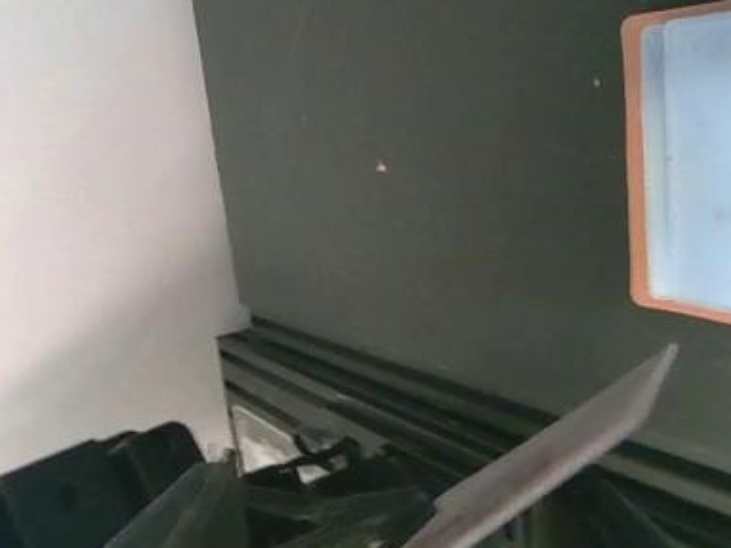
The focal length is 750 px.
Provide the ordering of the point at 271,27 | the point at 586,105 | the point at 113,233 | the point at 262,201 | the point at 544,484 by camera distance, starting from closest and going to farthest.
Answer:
the point at 544,484
the point at 586,105
the point at 271,27
the point at 262,201
the point at 113,233

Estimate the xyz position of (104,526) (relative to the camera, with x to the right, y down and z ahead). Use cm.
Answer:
(-6.1, 5.9, 17.7)

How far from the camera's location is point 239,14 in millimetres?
527

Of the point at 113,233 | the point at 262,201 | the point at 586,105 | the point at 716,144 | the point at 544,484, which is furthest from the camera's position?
the point at 113,233

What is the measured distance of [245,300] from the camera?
2.079ft

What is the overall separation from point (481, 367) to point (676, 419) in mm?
112

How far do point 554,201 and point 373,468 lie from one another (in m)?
0.191

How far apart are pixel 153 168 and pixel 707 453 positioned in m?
0.517

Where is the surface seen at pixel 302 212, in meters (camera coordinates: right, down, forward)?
(-0.043, -0.042, 0.510)

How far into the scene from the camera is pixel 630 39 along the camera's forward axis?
0.852 ft

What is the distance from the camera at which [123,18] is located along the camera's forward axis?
0.628 meters

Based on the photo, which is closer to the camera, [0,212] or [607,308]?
[607,308]

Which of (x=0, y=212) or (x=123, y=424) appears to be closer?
(x=0, y=212)

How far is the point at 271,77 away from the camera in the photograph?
1.661ft

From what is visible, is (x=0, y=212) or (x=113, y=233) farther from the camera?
(x=113, y=233)

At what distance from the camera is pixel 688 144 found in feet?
0.788

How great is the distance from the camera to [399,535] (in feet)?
0.406

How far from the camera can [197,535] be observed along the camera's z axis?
0.073 metres

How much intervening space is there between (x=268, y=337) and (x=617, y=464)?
0.362m

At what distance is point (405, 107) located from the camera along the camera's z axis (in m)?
0.384

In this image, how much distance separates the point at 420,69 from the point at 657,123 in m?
0.146

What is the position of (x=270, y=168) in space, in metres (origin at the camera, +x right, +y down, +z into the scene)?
(-0.069, -0.076, 0.537)
